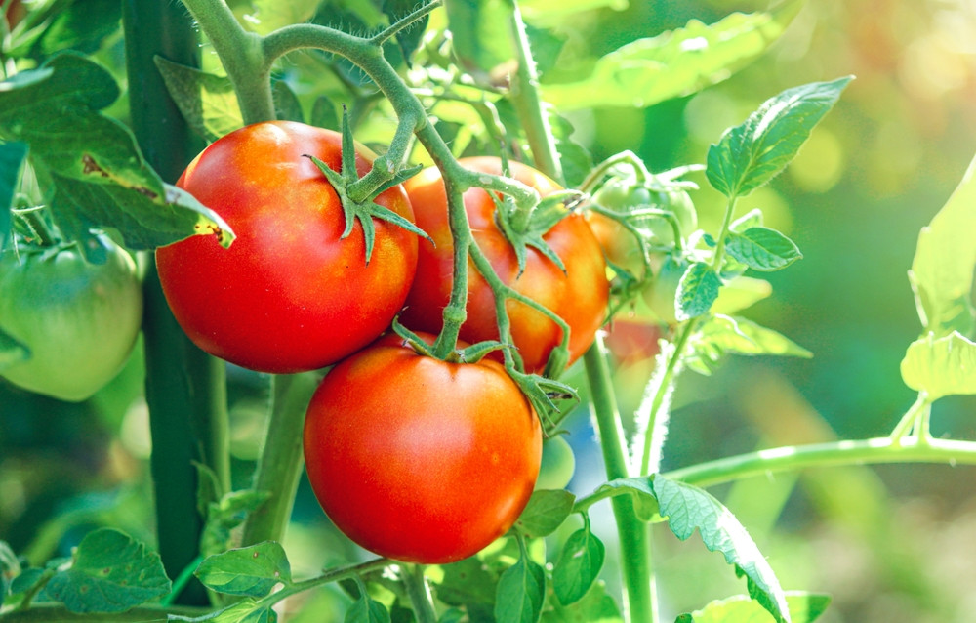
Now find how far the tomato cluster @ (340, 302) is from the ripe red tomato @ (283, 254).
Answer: I'd say 2.2 centimetres.
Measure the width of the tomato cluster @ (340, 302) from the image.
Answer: Something like 14.0 centimetres.
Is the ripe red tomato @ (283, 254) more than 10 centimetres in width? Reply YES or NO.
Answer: NO
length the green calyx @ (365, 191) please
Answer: 4.5 centimetres.
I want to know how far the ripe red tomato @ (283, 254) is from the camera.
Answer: The depth is 39.6 centimetres.
